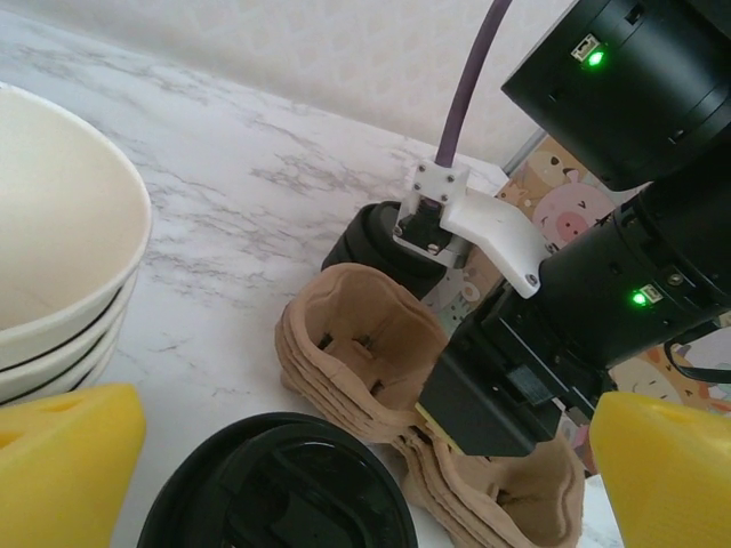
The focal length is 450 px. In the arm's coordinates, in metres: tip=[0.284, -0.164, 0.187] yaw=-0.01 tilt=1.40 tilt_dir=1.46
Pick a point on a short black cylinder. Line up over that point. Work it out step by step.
Short black cylinder: at (371, 240)
Spot straight below the gripper: (274, 496)
Error right in the picture ~ 0.063 m
Error up in the picture ~ 0.224 m
Picture right, in the arm's axes = (cos(yaw), sin(yaw)) = (cos(-0.01), sin(-0.01)) = (1.000, -0.010)
Picture up, in the arm's axes = (-sin(yaw), cos(yaw)) = (0.010, 1.000)
Move = error right * picture right + error up * picture up = 0.063 * (1.000, -0.010) + 0.224 * (0.010, 1.000) = (0.065, 0.223) m
Target = tip + move = (0.284, -0.164) + (0.065, 0.223) = (0.349, 0.059) m
Distance to move = sqrt(0.065**2 + 0.223**2) = 0.232 m
Lined up before moving (within 0.02 m)? 0.232 >= 0.02, so no
